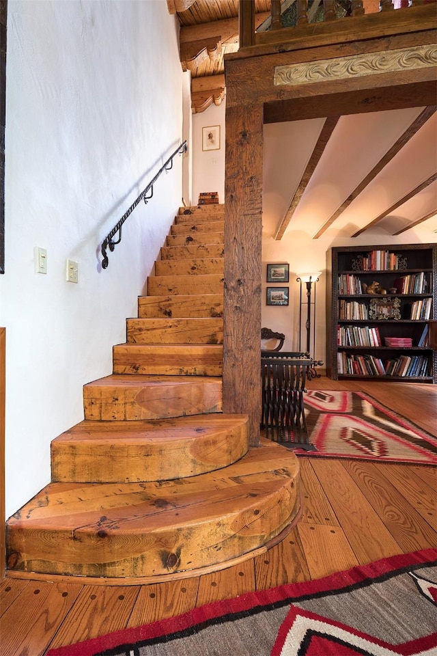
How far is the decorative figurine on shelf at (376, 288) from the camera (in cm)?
456.6
